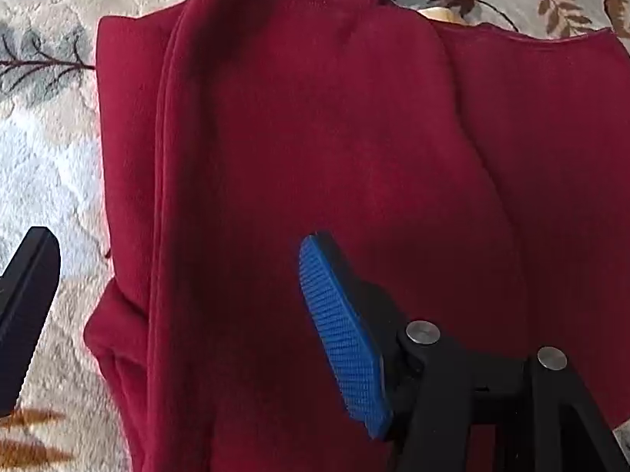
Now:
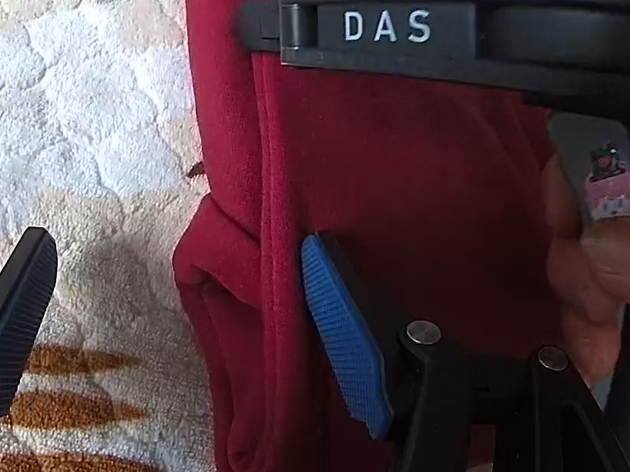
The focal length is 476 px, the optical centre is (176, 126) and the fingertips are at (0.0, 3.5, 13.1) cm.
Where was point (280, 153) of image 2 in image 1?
[169, 227]
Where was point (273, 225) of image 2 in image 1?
[157, 296]
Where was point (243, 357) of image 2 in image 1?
[140, 413]
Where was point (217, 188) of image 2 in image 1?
[117, 270]
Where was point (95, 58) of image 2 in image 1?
[24, 163]
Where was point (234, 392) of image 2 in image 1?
[142, 440]
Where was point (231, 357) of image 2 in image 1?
[135, 412]
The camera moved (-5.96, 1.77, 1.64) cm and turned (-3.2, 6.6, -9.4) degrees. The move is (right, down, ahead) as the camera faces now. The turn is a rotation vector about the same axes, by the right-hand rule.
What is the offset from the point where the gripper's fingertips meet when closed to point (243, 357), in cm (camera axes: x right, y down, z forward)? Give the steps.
In image 1: (140, 413)
Lens distortion: too large to triangulate
Depth by eye ≈ 12.0 cm
Right of the camera ≈ 1.9 cm
Down from the camera ≈ 6.4 cm
Offset = (right, down, depth) − fingertips = (1.9, 6.4, 12.0) − (0.0, 3.5, 13.1) = (1.9, 2.9, -1.1) cm
Would the fingertips close on that exact spot? no
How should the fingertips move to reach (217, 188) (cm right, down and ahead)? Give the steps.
In image 1: (117, 270)
Lens distortion: small
With the camera's turn undone = (117, 270) rotated by (3.2, -6.6, 9.4) degrees = (41, 228)
Shift in x = 41 − 217 = -176 px
Pixels from centre = 41 − 176 = -135 px
Depth = (focal length × move right − pixels from centre × move ahead) / shift = (476 × (-5.96) − (-135) × 1.64) / (-176) = (-2836.96 − (-221.4)) / (-176) = -2615.56 / (-176) = 14.9 cm
Right of the camera = (x − centre x) × depth / focal length = (217 − 176) × 14.9 / 476 = 1.3 cm
Down from the camera = (y − centre y) × depth / focal length = (188 − 126) × 14.9 / 476 = 1.9 cm
Offset = (right, down, depth) − fingertips = (1.3, 1.9, 14.9) − (0.0, 3.5, 13.1) = (1.3, -1.6, 1.8) cm
Would the fingertips close on that exact spot? no
